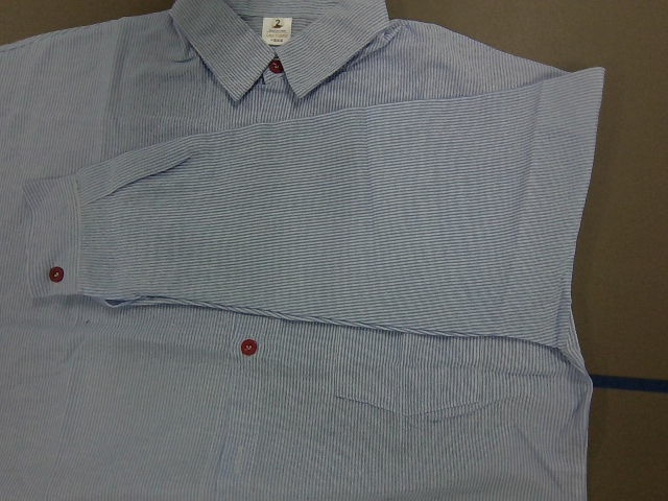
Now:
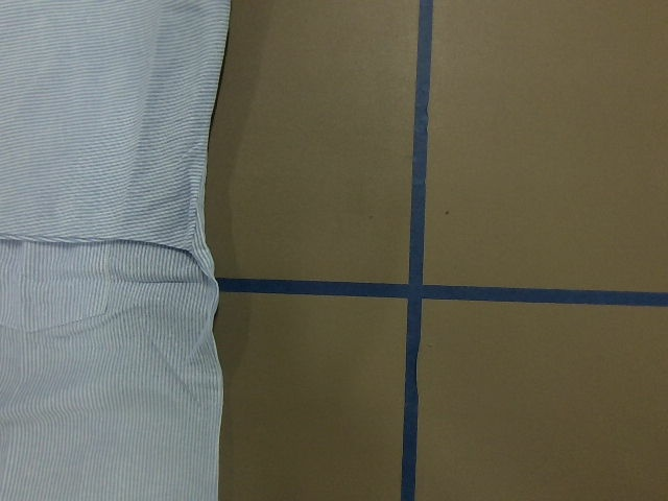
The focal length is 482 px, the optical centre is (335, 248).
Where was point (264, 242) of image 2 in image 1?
[620, 343]
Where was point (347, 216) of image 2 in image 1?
out of view
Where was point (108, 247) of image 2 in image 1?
[481, 342]
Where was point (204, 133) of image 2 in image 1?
[573, 244]
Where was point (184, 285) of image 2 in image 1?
[549, 380]
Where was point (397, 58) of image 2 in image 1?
out of view
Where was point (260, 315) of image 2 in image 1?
[617, 411]
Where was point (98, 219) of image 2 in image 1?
[472, 316]
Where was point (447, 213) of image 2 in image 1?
out of view
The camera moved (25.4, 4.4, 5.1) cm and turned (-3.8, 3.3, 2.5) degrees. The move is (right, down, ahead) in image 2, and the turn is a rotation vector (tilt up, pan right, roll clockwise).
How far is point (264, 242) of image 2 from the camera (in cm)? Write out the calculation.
Match in image 1: (620, 343)
Lens distortion: small
Without the rotation = (620, 343) rotated by (3.8, -3.3, -2.5) degrees = (584, 296)
Disparity in x = 584 - 264 = 320 px
Pixels from centre = 584 - 335 = 249 px
Depth = (focal length * move right - pixels from centre * move ahead) / disparity = (482 * 25.4 - 249 * 5.1) / 320 = (12242.8 - 1269.9) / 320 = 10972.9 / 320 = 34.3 cm
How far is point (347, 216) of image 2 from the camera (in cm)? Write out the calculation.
Match in image 1: out of view, so can't triangulate
Depth ≈ 34.4 cm
